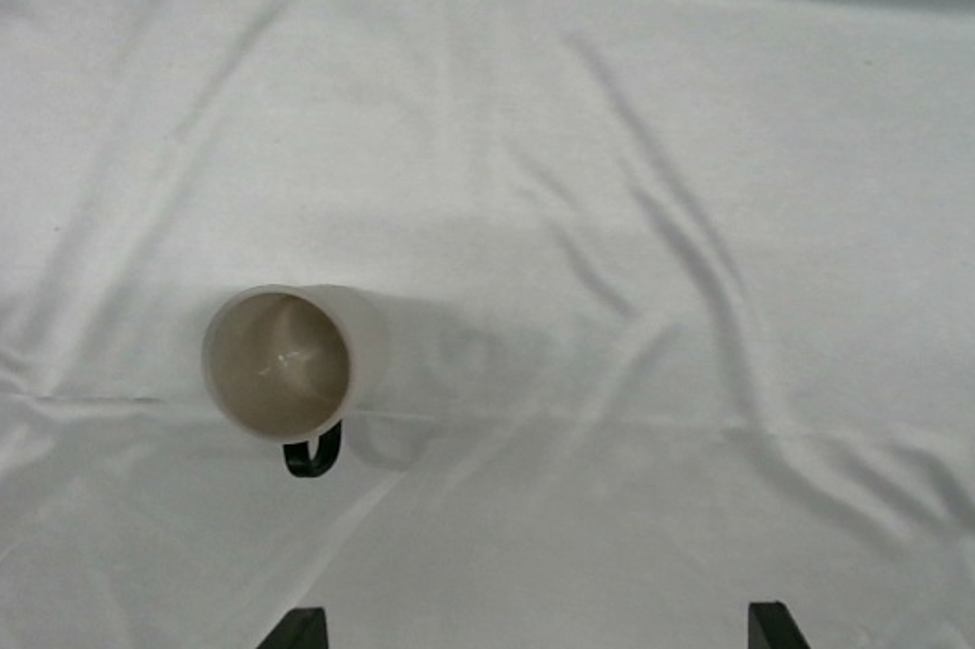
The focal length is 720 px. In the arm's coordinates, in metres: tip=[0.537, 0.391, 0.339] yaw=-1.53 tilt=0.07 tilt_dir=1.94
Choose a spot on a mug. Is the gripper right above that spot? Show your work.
Mug: pixel (292, 362)
Going straight down, the gripper lands at: (598, 373)
Gap right in the picture ≈ -0.218 m
Gap up in the picture ≈ 0.010 m
Picture right, in the arm's axes = (cos(yaw), sin(yaw)) = (cos(-1.53), sin(-1.53)) = (0.041, -0.999)
Picture up, in the arm's axes = (-sin(yaw), cos(yaw)) = (0.999, 0.041)
Move = gap right * picture right + gap up * picture up = -0.218 * (0.041, -0.999) + 0.010 * (0.999, 0.041) = (0.001, 0.218) m
Goal = tip + move = (0.537, 0.391) + (0.001, 0.218) = (0.538, 0.609) m
Distance to move = sqrt(0.001^2 + 0.218^2) = 0.218 m
Lined up (within 0.02 m)? 0.218 >= 0.02, so no
